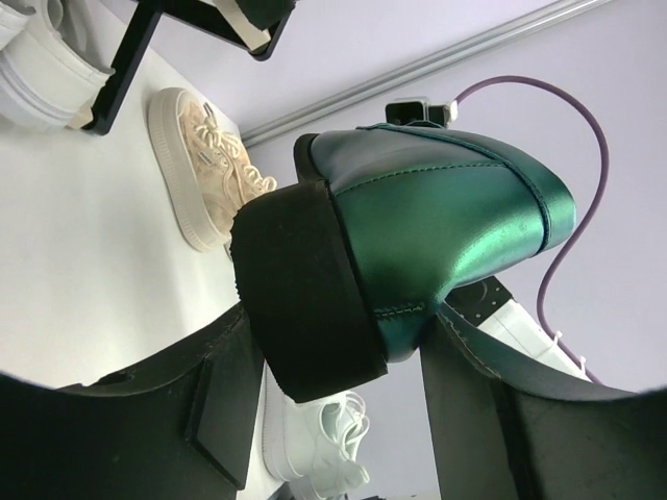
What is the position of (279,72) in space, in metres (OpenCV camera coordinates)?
(-0.117, -0.353, 0.802)

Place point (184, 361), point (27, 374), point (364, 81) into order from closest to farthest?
1. point (184, 361)
2. point (27, 374)
3. point (364, 81)

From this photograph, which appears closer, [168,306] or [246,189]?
[168,306]

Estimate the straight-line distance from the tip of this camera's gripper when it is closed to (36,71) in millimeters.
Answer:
311

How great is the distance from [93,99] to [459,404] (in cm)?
48.7

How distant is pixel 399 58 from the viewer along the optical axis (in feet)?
2.847

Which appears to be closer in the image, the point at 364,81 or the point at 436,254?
the point at 436,254

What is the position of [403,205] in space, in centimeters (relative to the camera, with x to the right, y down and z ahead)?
(1.9, -1.3, 11.8)

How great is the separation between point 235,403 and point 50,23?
340 millimetres

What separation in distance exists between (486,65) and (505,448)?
0.958 meters

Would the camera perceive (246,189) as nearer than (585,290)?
Yes

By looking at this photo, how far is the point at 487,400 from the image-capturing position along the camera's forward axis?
0.073m

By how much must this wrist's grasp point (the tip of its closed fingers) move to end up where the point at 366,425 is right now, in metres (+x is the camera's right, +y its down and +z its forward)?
(0.046, 0.278, 0.540)

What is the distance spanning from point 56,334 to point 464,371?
14.22 inches

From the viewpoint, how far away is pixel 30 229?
343 millimetres

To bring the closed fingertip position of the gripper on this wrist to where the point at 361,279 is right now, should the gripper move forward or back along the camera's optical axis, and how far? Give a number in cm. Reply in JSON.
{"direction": "back", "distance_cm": 3.7}

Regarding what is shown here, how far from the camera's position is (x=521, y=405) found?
0.195 ft

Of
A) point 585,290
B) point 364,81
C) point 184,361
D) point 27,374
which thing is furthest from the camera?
point 364,81

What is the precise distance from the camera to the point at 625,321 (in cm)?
74.3

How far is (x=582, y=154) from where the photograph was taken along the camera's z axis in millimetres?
802

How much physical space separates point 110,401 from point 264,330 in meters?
0.064

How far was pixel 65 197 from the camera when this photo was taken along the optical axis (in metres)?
0.389

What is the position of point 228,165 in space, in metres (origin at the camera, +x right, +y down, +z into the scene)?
(-0.160, -0.124, 0.590)

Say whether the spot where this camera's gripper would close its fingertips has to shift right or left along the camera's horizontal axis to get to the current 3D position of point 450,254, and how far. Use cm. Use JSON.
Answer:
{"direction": "right", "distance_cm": 3.1}

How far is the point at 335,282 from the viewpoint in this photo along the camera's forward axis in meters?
0.111

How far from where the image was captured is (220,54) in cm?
71.5

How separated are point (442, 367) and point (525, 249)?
0.161 ft
